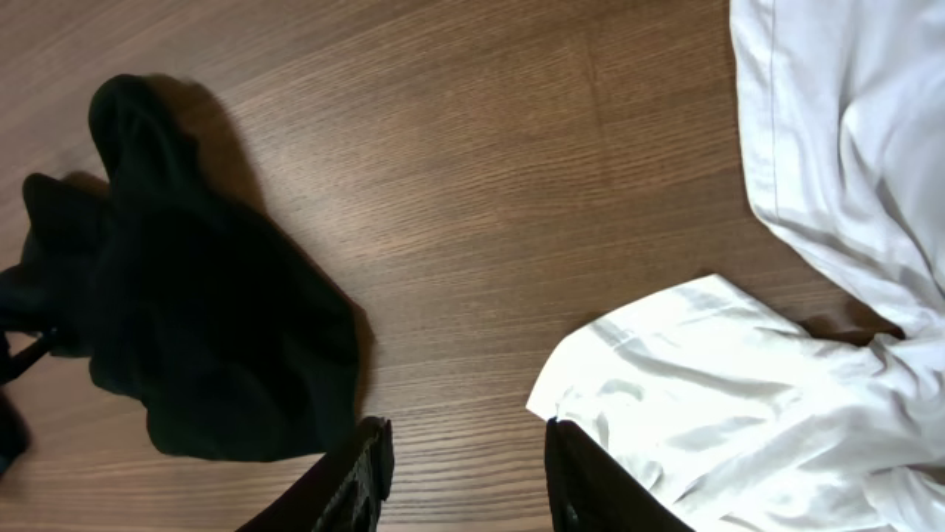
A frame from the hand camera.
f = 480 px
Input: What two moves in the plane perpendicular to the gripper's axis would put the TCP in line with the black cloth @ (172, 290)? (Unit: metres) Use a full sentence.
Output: The alignment correction needed for the black cloth @ (172, 290) in the tool frame is 0.227 metres left and 0.097 metres down.
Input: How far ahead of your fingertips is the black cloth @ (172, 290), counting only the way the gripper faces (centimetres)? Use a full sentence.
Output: The fingertips would come level with the black cloth @ (172, 290) after a forward move of 24.8 centimetres.
